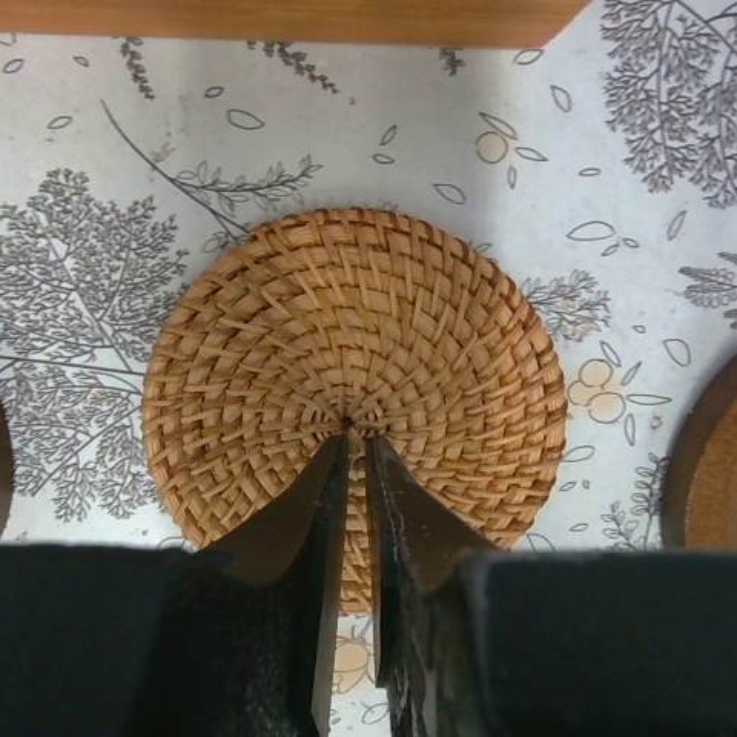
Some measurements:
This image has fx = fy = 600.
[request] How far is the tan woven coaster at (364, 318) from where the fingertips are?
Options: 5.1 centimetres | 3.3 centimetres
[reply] 3.3 centimetres
